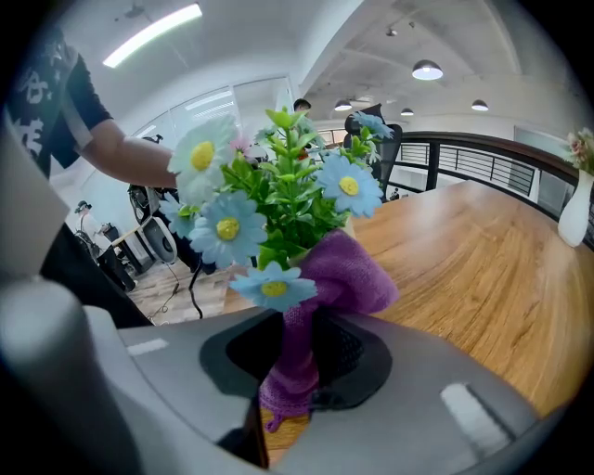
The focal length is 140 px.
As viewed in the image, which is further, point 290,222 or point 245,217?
point 290,222

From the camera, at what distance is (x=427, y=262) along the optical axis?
0.156 m

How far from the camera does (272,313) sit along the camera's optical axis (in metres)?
0.087

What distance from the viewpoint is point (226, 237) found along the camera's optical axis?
0.078 m

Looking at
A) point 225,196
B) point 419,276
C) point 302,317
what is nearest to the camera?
point 225,196

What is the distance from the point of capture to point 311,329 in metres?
0.099

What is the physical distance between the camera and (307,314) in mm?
99

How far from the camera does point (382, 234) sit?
0.235 metres

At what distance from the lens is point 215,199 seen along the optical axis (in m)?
0.077

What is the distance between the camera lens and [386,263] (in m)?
0.177

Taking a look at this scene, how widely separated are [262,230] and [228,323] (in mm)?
58

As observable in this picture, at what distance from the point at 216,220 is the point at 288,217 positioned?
0.164 feet

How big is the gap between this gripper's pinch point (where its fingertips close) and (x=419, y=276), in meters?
0.166

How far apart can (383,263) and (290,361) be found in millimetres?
167

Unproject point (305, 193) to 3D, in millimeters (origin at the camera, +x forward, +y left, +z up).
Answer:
(98, -5, 30)

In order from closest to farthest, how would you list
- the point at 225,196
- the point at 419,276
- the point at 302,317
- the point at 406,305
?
the point at 225,196, the point at 302,317, the point at 406,305, the point at 419,276

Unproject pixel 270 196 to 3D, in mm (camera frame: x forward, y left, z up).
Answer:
(100, 21, 28)

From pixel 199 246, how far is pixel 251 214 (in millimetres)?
37

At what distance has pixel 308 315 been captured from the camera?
0.325ft

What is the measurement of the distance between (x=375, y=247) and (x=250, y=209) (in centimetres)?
20.5

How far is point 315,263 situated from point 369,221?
0.228m

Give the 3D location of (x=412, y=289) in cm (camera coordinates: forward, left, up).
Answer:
(13.2, -13.5, -6.6)

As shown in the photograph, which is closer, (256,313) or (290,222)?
(256,313)

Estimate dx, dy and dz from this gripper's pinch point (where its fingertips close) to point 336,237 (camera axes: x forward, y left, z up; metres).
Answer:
(0.001, -0.036, 0.050)

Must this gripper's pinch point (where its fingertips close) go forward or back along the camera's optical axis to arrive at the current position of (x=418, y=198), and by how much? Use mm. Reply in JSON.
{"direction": "forward", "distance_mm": 215}

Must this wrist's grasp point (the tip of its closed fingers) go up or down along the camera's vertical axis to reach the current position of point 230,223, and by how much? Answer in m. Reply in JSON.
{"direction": "up", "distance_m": 0.060}

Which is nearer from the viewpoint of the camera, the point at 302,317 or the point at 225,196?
the point at 225,196
